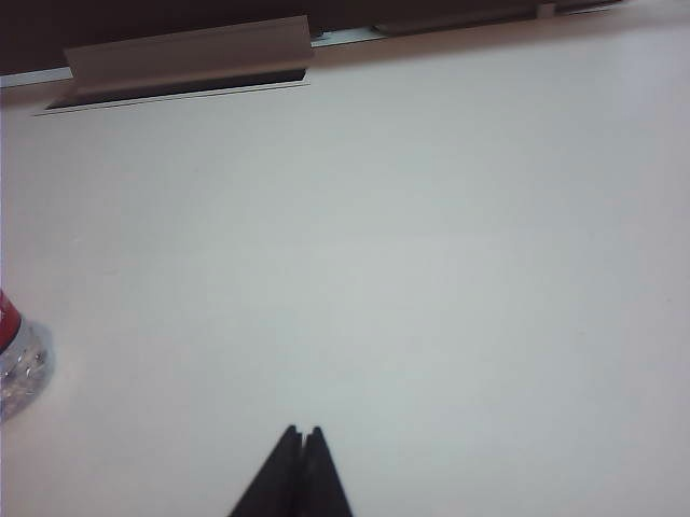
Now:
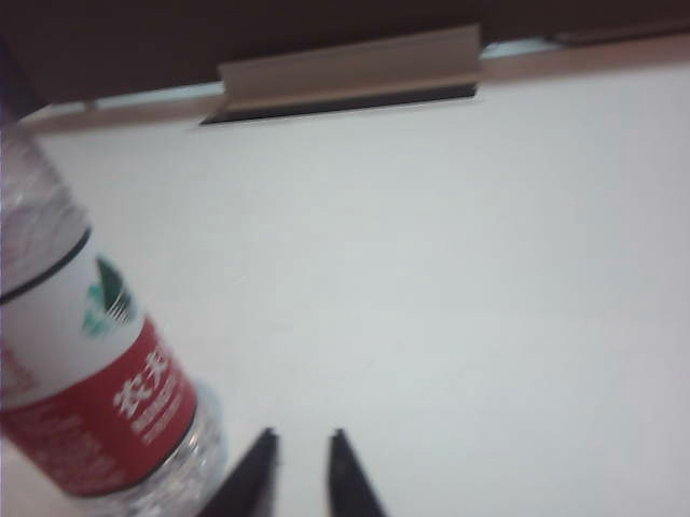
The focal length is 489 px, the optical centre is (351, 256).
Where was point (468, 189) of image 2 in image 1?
[282, 156]
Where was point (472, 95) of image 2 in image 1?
[302, 78]
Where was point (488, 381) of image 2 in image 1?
[266, 291]
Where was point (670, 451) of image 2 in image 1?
[372, 317]
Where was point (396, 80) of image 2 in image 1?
[239, 64]
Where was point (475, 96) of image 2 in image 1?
[304, 79]
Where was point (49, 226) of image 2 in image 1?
out of view
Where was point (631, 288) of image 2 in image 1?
[378, 219]
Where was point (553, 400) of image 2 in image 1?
[307, 297]
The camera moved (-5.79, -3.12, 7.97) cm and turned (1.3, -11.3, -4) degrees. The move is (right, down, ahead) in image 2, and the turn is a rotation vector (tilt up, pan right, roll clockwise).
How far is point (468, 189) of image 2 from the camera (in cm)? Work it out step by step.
In image 1: (282, 156)
Lens distortion: small
With the camera's turn undone = (282, 156) rotated by (-1.3, 11.3, 4) degrees = (386, 167)
Parallax in x = 386 - 468 = -82 px
Pixels from centre = 386 - 351 = 35 px
Depth = (focal length * move right - pixels from centre * move ahead) / parallax = (489 * (-5.79) - 35 * 7.97) / (-82) = (-2831.31 - 278.95) / (-82) = -3110.26 / (-82) = 37.9 cm
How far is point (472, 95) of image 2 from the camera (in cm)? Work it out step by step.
In image 1: (302, 78)
Lens distortion: small
With the camera's turn undone = (302, 78) rotated by (-1.3, 11.3, 4) degrees = (411, 91)
Parallax in x = 411 - 472 = -61 px
Pixels from centre = 411 - 351 = 60 px
Depth = (focal length * move right - pixels from centre * move ahead) / parallax = (489 * (-5.79) - 60 * 7.97) / (-61) = (-2831.31 - 478.2) / (-61) = -3309.51 / (-61) = 54.3 cm
